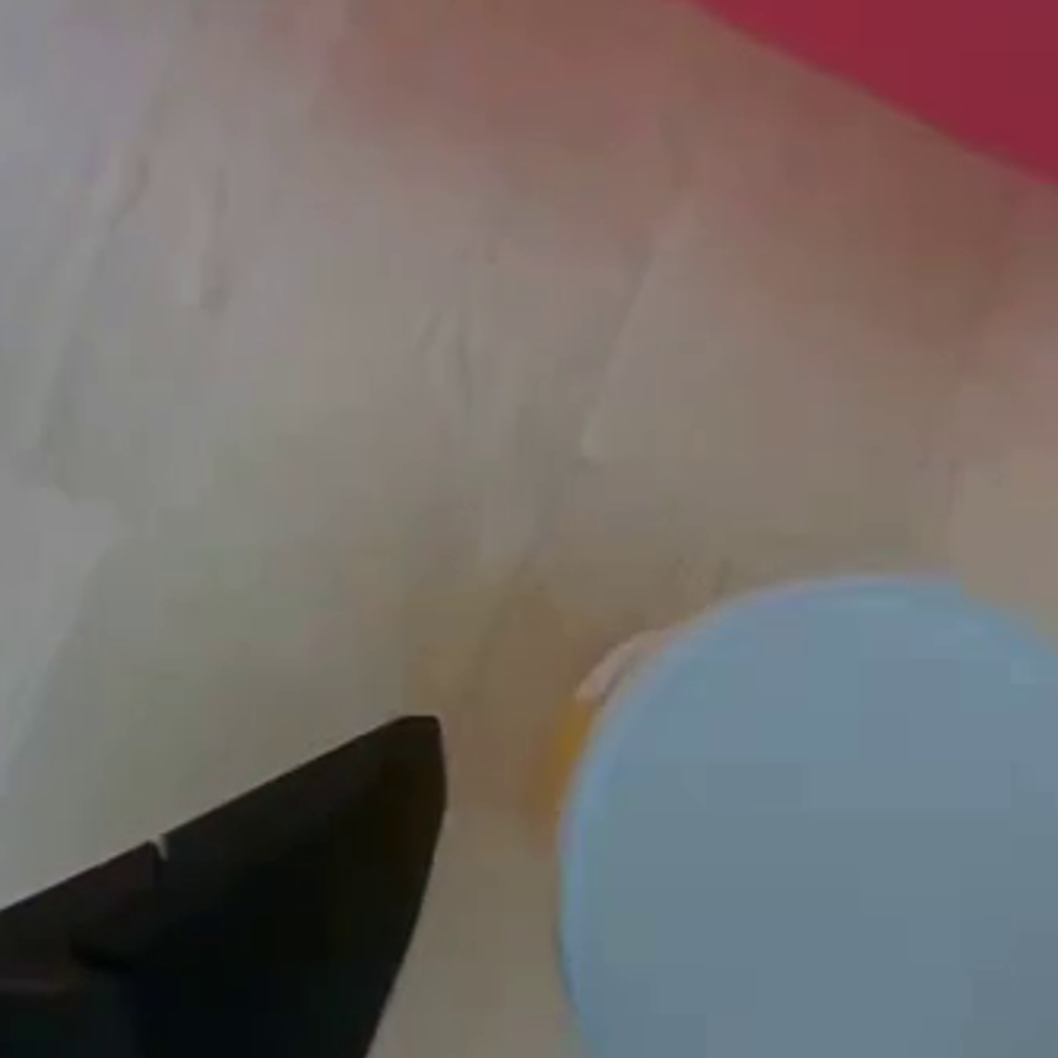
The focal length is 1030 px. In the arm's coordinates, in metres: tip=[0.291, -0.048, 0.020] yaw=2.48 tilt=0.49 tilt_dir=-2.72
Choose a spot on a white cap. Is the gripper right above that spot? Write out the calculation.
White cap: at (863, 856)
Going straight down, the gripper lands at: (759, 759)
Offset right in the image: about -0.007 m (measured in the arm's xy plane; from this camera angle, the point appears right of the landing spot)
Offset up in the image: about -0.003 m
Image right, in the arm's axes = (cos(yaw), sin(yaw)) = (cos(2.48), sin(2.48)) = (-0.789, 0.614)
Image up, in the arm's axes = (-sin(yaw), cos(yaw)) = (-0.614, -0.789)
Move = offset right * image right + offset up * image up = -0.007 * (-0.789, 0.614) + (-0.003) * (-0.614, -0.789) = (0.007, -0.002) m
New position = tip + move = (0.291, -0.048) + (0.007, -0.002) = (0.298, -0.050) m
Distance to move = sqrt(0.007^2 + (-0.002)^2) = 0.007 m
Lined up (within 0.02 m)? 0.007 < 0.02, so yes
